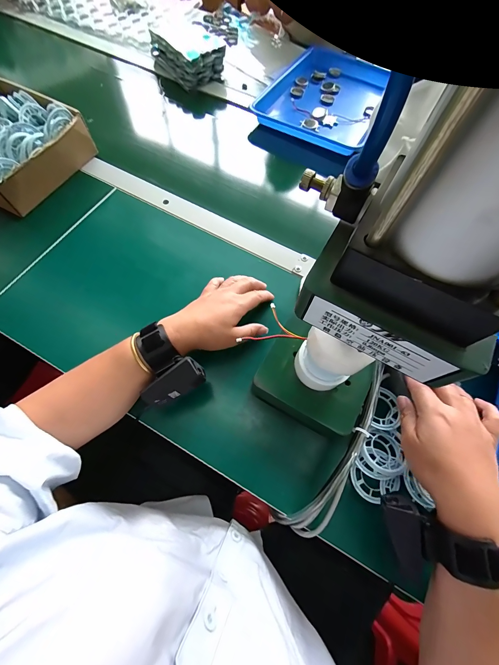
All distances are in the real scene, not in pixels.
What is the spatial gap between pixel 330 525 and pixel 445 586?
0.357ft

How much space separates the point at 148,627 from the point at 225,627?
0.075 metres

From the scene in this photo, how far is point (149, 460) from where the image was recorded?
0.492 meters

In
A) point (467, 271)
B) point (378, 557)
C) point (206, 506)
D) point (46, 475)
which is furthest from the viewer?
point (206, 506)

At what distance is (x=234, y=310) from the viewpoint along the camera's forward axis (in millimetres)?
345

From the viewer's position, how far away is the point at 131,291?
0.603 m

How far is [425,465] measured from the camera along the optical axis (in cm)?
25.6

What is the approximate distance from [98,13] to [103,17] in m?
0.038

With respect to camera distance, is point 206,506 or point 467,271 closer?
point 467,271

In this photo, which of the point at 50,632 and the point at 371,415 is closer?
the point at 50,632

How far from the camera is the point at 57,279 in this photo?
0.478 metres

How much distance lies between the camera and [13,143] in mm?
453

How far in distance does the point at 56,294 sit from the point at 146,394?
1.043 feet

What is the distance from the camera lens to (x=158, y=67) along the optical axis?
705 mm

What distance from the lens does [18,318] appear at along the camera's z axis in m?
0.452

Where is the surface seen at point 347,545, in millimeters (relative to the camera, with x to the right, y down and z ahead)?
(109, 237, 309)

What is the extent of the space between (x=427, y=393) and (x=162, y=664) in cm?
31.0

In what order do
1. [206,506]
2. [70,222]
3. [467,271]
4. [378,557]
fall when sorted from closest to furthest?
1. [467,271]
2. [378,557]
3. [206,506]
4. [70,222]

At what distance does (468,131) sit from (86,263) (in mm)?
568

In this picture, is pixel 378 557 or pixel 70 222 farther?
pixel 70 222

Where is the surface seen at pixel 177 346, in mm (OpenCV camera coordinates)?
(-82, 16, 316)

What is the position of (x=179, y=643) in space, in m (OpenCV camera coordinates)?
(-0.048, 0.212, 0.189)

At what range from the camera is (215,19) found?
2.646ft
